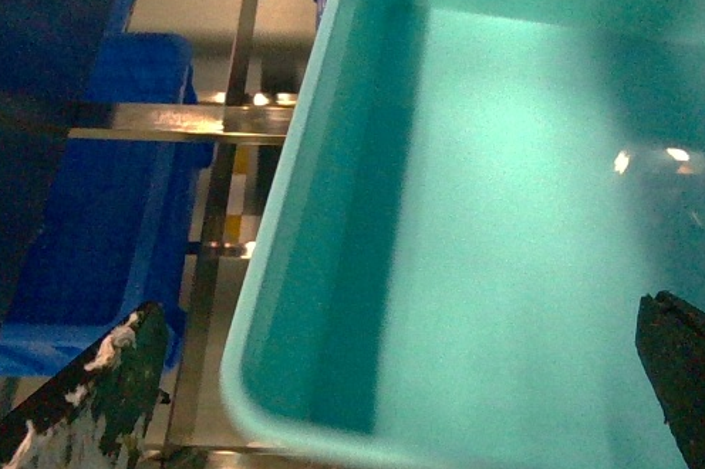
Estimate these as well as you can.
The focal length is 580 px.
the bin near x=530, y=192 lateral position vs fingertips = right: 2.7 inches
the bin near x=530, y=192 depth along approach from the gripper tips = 5.6 inches
